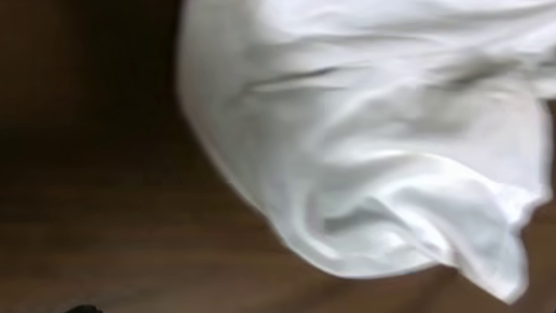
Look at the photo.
Depth reading at the spot at pixel [35, 205]?
(A) 17 cm (B) 25 cm
Answer: (A)
If you measured from the camera, would the spot at pixel [406, 283] or the spot at pixel [22, 62] be closer?
(A) the spot at pixel [406, 283] (B) the spot at pixel [22, 62]
Answer: (B)
I'd like the distance from the camera to the spot at pixel [119, 203].
(A) 39 cm (B) 18 cm
Answer: (B)
